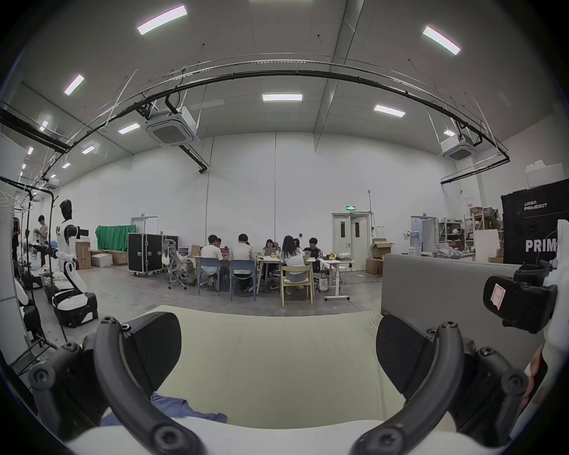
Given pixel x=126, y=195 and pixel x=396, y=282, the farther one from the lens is pixel x=126, y=195.
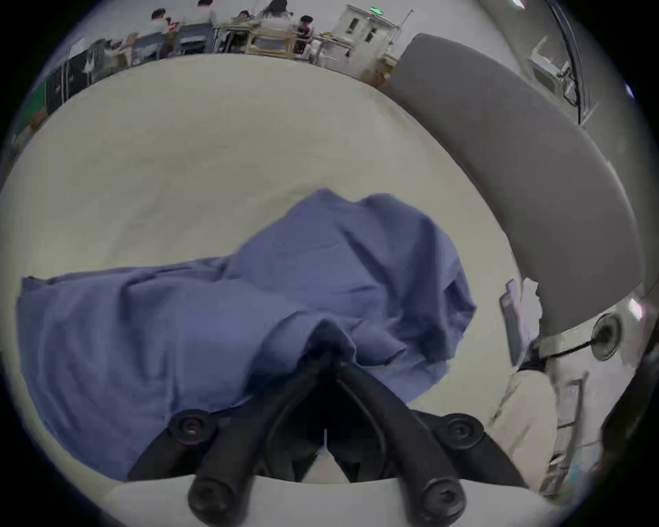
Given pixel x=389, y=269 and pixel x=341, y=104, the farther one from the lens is pixel x=341, y=104.
